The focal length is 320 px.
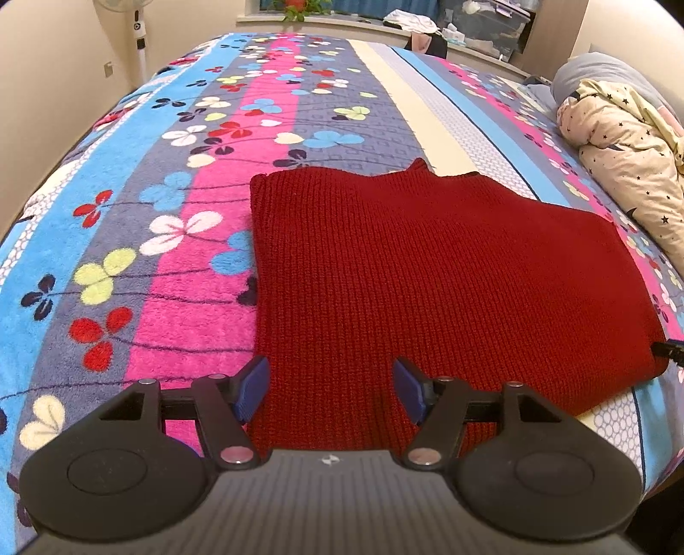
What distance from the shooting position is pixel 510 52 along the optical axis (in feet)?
5.025

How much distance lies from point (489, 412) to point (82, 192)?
18.17 inches

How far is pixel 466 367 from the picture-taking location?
20.4cm

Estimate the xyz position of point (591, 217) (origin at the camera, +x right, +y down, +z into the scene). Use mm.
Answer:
(403, -108, 367)

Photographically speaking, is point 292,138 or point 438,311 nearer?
point 438,311

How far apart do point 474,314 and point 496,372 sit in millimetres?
50

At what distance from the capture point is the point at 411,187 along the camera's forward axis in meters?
0.337

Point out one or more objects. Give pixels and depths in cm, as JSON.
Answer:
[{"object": "flowered blanket", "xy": [149, 222], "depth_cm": 28.9}, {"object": "red knitted garment", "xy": [427, 265], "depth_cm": 25.6}]

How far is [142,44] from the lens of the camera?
115.7cm

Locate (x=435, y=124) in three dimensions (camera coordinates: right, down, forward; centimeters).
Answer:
(20.9, -33.2, 56.6)

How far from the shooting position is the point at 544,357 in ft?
0.695

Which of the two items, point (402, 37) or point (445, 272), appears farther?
point (402, 37)

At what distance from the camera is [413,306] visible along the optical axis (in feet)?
0.751

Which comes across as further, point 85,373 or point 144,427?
point 85,373

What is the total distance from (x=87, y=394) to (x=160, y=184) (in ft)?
0.844

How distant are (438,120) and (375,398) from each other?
2.023ft

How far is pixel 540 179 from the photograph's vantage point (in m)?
0.511

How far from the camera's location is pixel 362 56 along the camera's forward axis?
0.898 m
